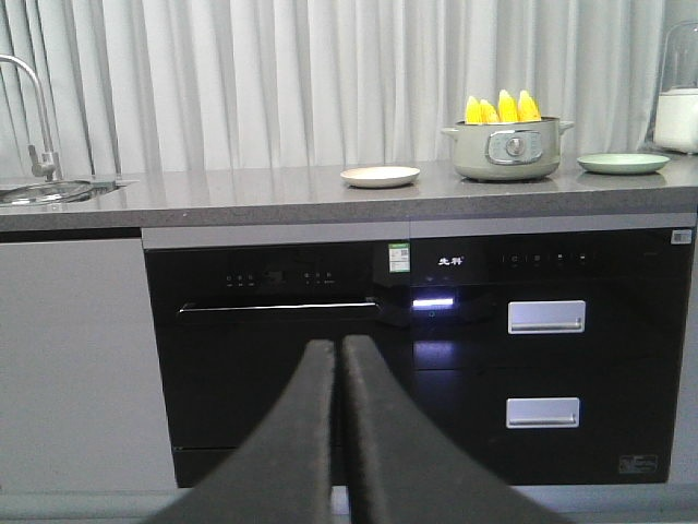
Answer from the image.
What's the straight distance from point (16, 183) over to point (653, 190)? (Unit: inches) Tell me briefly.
Around 65.4 in.

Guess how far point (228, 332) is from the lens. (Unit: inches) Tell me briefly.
About 47.2 in.

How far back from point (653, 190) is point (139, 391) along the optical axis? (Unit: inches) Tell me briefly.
by 6.8 in

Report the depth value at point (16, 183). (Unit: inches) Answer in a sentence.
I'd say 64.0 in.

